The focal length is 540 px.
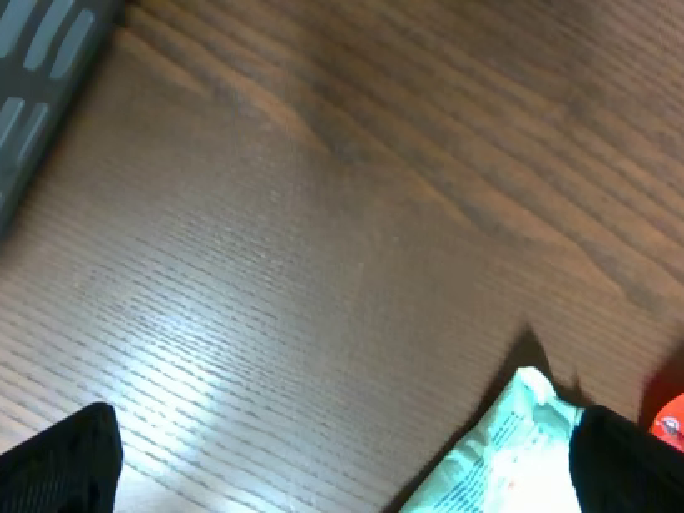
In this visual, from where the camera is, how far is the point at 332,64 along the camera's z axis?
0.245 metres

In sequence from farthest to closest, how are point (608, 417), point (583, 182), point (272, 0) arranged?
1. point (583, 182)
2. point (272, 0)
3. point (608, 417)

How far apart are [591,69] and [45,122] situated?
24.1 centimetres

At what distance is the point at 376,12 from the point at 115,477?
21.7 cm

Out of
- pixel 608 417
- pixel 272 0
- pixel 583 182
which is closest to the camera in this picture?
pixel 608 417

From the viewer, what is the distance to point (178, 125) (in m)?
0.244

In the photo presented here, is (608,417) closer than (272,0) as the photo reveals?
Yes

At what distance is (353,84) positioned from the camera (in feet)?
0.811

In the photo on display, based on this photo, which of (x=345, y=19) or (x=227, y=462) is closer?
(x=345, y=19)

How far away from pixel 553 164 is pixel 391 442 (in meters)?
0.157

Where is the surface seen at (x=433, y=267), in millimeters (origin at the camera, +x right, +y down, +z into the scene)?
(44, 5, 261)

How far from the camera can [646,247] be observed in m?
0.267

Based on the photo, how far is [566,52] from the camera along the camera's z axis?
9.93 inches

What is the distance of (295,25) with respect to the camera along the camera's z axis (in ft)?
0.794

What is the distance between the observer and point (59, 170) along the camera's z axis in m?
0.243

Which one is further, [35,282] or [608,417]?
[35,282]

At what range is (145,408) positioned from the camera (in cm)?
26.0

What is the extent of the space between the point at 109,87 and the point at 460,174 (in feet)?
0.543

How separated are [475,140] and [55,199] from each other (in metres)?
0.196

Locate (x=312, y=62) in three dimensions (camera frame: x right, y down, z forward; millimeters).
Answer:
(-14, -89, 245)

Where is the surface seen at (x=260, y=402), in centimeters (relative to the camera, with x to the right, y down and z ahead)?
(-4.0, 7.0, 26.4)

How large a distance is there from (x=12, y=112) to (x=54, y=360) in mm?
131

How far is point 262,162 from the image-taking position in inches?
9.80
